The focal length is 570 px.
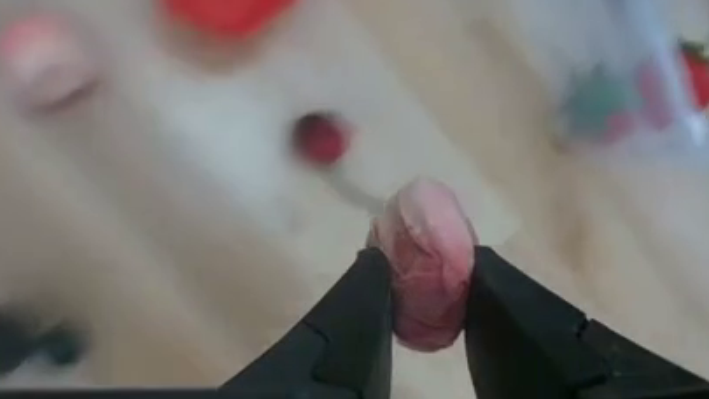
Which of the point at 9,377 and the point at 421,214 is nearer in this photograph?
the point at 421,214

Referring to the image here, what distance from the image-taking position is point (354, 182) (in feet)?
0.80

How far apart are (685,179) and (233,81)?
0.25 m

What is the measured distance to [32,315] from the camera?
198 millimetres

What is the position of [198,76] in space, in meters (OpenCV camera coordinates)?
(-0.062, -0.049, 0.226)

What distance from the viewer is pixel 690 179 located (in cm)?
31.3

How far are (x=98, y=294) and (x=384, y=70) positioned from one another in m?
0.15

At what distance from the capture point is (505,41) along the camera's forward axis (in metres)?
0.28

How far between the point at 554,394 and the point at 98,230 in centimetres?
18.5

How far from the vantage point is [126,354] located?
0.679ft

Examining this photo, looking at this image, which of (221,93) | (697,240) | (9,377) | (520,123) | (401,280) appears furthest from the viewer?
(697,240)

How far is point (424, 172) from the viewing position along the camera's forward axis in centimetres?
25.5

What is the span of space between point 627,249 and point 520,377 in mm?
251

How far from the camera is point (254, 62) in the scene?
23.4 cm

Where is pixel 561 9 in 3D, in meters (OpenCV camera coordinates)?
(0.109, -0.101, 0.291)

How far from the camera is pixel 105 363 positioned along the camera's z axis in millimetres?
205

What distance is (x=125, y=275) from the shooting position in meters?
0.21

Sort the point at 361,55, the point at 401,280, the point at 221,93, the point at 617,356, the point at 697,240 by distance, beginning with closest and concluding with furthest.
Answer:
1. the point at 617,356
2. the point at 401,280
3. the point at 221,93
4. the point at 361,55
5. the point at 697,240

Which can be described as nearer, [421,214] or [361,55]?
[421,214]

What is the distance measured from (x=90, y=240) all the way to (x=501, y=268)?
164mm

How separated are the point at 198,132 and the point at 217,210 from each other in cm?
3.2

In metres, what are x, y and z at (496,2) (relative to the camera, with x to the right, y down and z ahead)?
(0.071, -0.099, 0.278)
